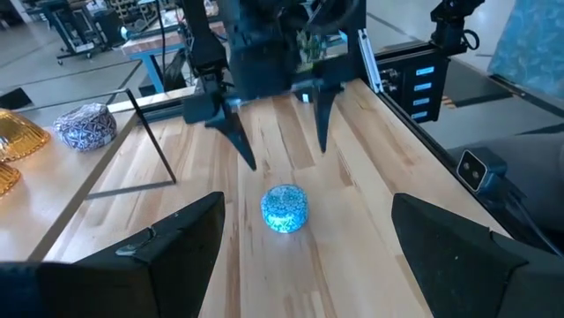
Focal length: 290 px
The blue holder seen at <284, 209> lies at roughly 36.7 centimeters from the camera.
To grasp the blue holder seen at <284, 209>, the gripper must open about 6.1 centimeters.
